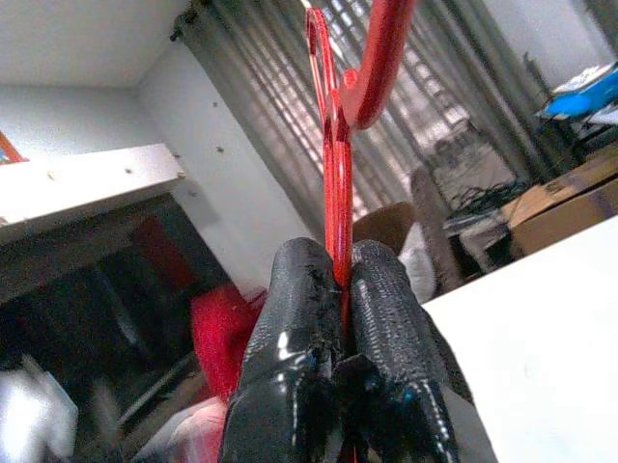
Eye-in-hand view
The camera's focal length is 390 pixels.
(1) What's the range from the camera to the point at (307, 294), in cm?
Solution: I'd estimate 7cm.
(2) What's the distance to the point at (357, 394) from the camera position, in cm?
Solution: Depth: 6cm.
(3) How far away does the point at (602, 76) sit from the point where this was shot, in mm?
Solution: The depth is 1097mm.
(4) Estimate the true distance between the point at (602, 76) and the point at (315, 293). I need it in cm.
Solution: They're about 139cm apart.
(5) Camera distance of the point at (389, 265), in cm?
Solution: That's 8cm.
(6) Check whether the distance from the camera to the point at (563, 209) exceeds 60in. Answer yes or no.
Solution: No
